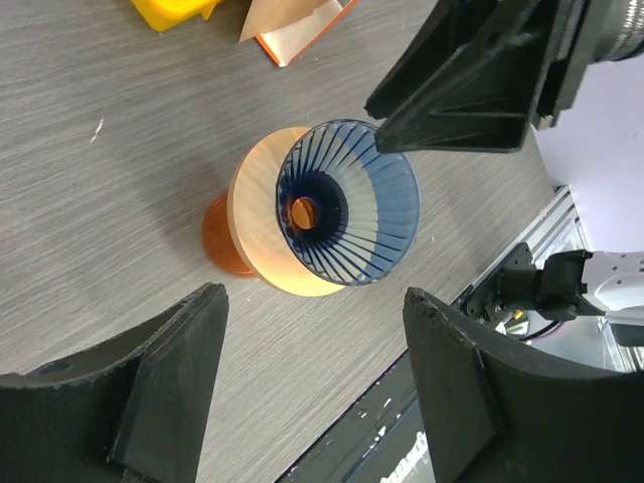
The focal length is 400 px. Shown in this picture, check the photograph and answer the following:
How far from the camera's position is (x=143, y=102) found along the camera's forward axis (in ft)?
1.167

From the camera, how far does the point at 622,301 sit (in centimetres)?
46.2

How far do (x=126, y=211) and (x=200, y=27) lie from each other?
200 millimetres

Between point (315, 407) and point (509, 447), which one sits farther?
point (315, 407)

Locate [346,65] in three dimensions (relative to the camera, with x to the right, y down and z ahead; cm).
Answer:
(3.0, -22.2, 49.2)

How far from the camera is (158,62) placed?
36.5cm

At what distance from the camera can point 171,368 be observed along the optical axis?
9.2 cm

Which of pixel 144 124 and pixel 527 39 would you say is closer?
pixel 527 39

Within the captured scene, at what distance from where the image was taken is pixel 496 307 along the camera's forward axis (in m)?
0.607

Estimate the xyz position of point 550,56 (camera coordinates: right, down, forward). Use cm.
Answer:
(10.5, -8.6, 17.9)

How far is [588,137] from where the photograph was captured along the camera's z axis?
711 millimetres

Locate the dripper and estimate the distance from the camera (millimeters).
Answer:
[314,290], 277 millimeters

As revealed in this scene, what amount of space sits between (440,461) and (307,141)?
7.00 inches

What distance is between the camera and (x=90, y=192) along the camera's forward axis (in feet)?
1.075

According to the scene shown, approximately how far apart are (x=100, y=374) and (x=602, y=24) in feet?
0.755

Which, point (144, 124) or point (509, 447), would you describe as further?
point (144, 124)

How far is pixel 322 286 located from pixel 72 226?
21.2 centimetres

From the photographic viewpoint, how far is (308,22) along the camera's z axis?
1.508 feet
